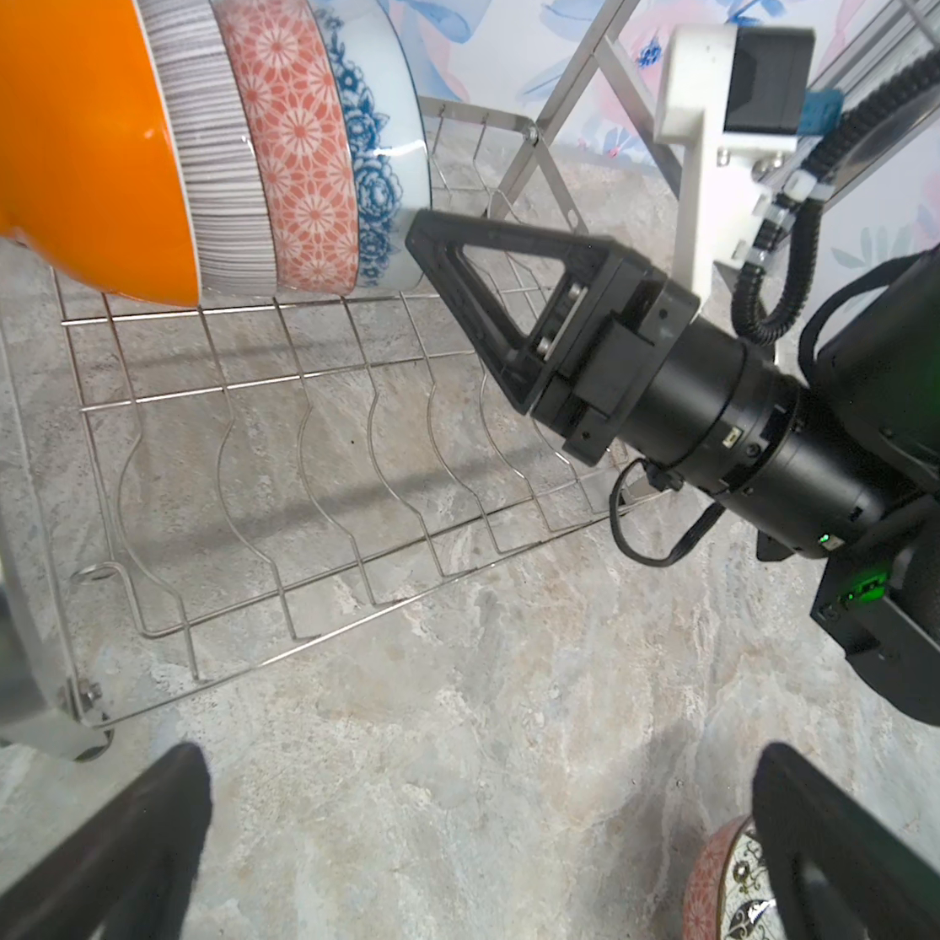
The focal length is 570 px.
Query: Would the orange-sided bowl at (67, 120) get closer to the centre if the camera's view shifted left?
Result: yes
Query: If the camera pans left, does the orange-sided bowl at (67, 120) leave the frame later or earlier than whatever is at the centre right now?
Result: later
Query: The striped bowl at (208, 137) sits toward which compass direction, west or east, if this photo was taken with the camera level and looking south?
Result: east
